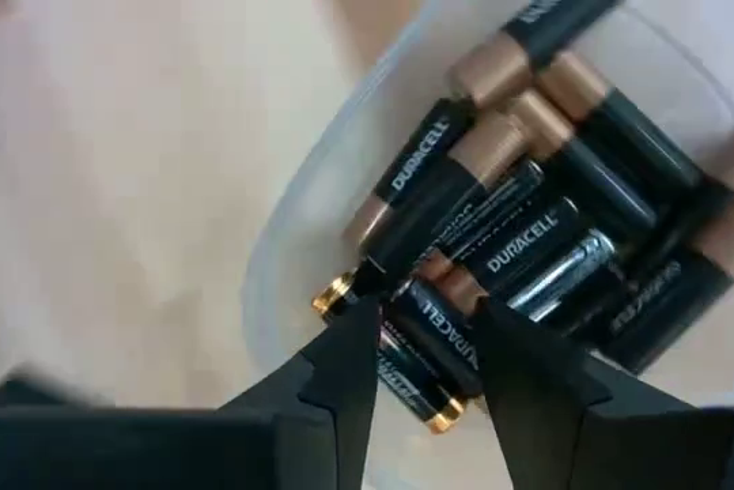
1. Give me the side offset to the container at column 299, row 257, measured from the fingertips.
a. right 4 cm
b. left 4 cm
b
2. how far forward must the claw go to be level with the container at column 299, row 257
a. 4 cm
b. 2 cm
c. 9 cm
a
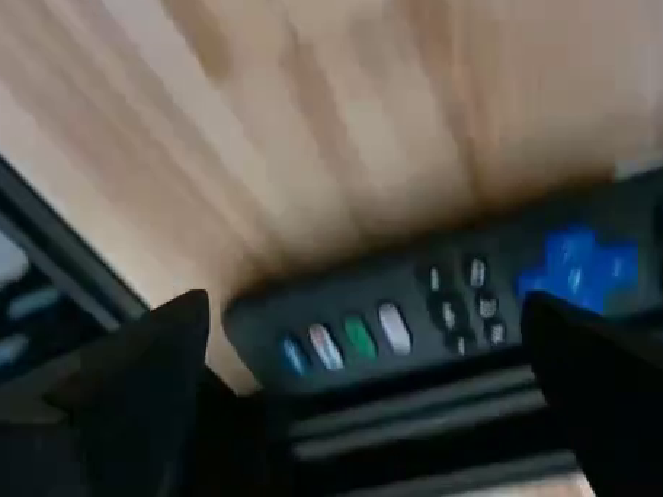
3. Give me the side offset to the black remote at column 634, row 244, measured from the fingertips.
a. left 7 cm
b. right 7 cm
b
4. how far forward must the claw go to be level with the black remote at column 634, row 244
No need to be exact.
2 cm
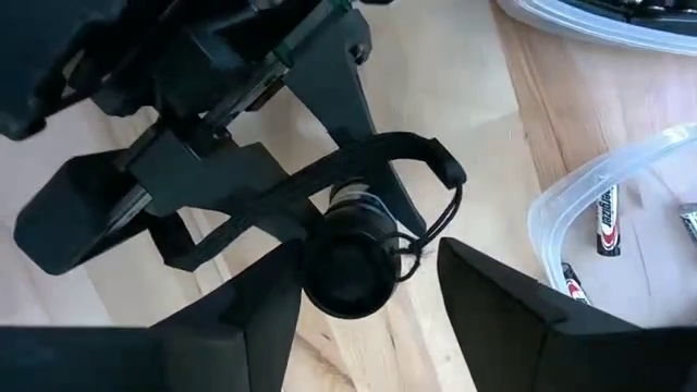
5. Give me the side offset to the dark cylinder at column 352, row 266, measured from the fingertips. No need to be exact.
left 1 cm
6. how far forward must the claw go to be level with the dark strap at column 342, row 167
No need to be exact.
2 cm
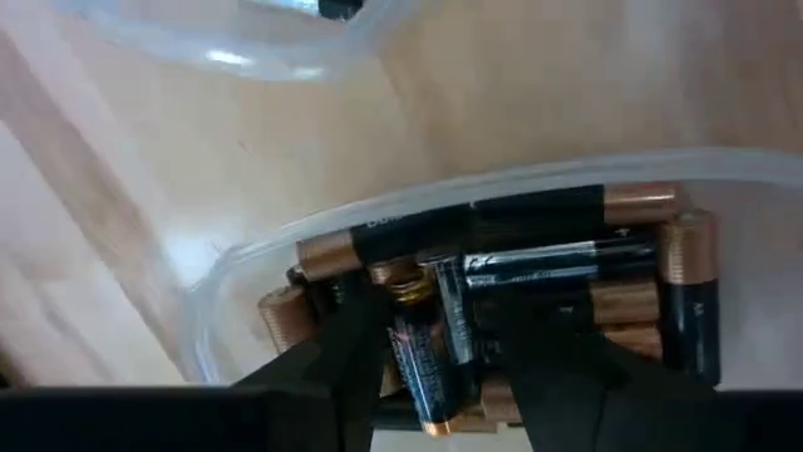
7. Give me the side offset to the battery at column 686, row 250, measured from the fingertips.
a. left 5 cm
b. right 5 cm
b
